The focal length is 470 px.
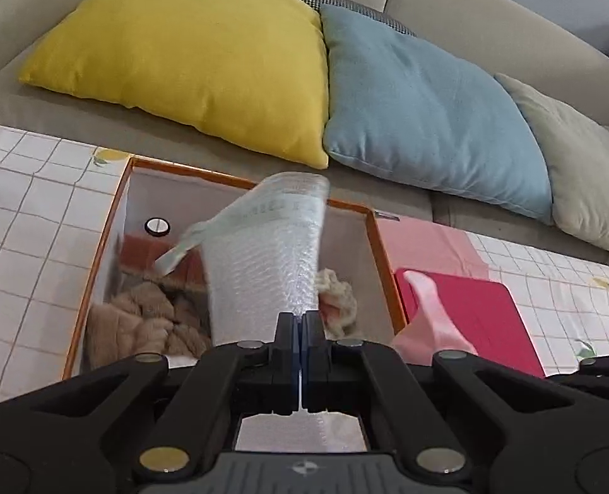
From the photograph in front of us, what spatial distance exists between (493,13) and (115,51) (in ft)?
3.532

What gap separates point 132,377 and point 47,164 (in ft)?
1.513

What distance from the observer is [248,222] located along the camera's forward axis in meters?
0.185

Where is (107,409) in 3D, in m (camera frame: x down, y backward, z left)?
(0.030, -0.076, 0.035)

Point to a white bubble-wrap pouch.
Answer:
(267, 268)

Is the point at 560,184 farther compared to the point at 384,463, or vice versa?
the point at 560,184

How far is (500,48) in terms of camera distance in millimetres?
1174

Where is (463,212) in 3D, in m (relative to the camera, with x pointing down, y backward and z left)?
(-0.052, -0.706, -0.248)

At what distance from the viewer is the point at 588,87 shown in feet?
4.140

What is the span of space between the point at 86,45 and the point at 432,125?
484 millimetres

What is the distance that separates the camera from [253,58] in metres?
0.575

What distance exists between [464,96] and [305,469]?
2.452 feet

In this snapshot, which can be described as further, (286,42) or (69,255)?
(286,42)

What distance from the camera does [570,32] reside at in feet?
4.372

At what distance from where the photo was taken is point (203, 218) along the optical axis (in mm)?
396

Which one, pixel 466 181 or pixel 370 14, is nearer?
pixel 466 181

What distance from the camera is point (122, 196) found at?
1.087 feet

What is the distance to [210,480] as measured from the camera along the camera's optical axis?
2.34 inches
